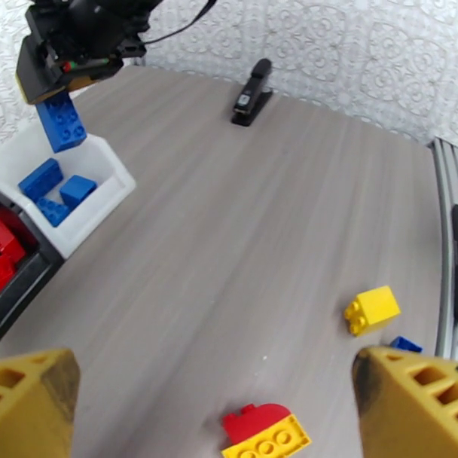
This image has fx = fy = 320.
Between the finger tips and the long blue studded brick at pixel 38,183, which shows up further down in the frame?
The finger tips
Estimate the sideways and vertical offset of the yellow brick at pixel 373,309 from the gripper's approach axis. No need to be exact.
Right 0.14 m / down 0.10 m
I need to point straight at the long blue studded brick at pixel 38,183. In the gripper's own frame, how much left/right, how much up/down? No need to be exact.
Left 0.22 m / down 0.04 m
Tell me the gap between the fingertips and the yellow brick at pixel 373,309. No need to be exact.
0.21 m
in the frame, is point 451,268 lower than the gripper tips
No
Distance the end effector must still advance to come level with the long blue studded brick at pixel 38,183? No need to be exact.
0.28 m
